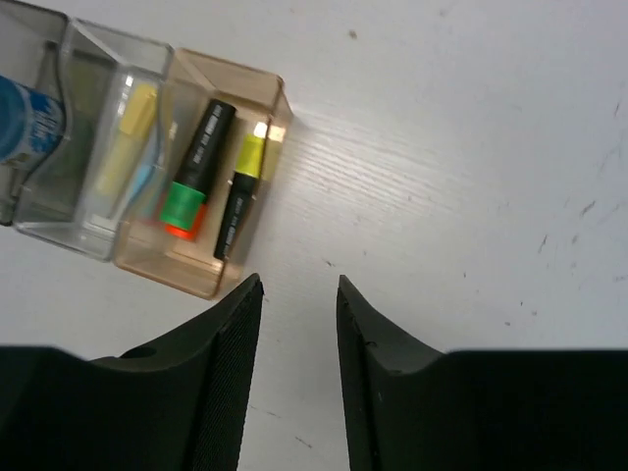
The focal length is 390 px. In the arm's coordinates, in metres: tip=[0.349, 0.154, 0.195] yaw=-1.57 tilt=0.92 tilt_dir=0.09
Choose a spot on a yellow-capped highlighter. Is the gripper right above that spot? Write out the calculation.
Yellow-capped highlighter: pixel (240, 191)
Going straight down, the gripper lands at: (329, 268)
Gap right in the picture ≈ -0.070 m
Gap up in the picture ≈ 0.060 m
Picture right, in the arm's axes = (cos(yaw), sin(yaw)) = (cos(-1.57), sin(-1.57)) = (0.001, -1.000)
Picture up, in the arm's axes = (-sin(yaw), cos(yaw)) = (1.000, 0.001)
Move = gap right · picture right + gap up · picture up = -0.070 · (0.001, -1.000) + 0.060 · (1.000, 0.001) = (0.060, 0.070) m
New position = tip + move = (0.349, 0.154) + (0.060, 0.070) = (0.409, 0.224) m
Length of the move = √(0.060² + 0.070²) = 0.092 m
Lined up (within 0.02 m)? 0.092 ≥ 0.02, so no
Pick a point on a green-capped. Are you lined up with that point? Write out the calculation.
Green-capped: pixel (191, 186)
Going straight down, the gripper lands at: (329, 268)
Gap right in the picture ≈ -0.105 m
Gap up in the picture ≈ 0.062 m
Picture right, in the arm's axes = (cos(yaw), sin(yaw)) = (cos(-1.57), sin(-1.57)) = (0.001, -1.000)
Picture up, in the arm's axes = (-sin(yaw), cos(yaw)) = (1.000, 0.001)
Move = gap right · picture right + gap up · picture up = -0.105 · (0.001, -1.000) + 0.062 · (1.000, 0.001) = (0.062, 0.105) m
New position = tip + move = (0.349, 0.154) + (0.062, 0.105) = (0.411, 0.259) m
Length of the move = √(0.062² + 0.105²) = 0.122 m
Lined up (within 0.02 m)? 0.122 ≥ 0.02, so no
